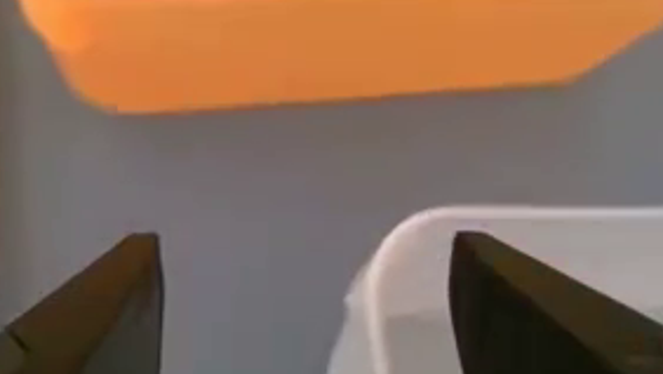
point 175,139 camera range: 8.7 in
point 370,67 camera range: 8.0 in
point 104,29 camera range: 6.4 in
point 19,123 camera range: 8.4 in
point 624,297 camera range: 8.7 in
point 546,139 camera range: 9.8 in
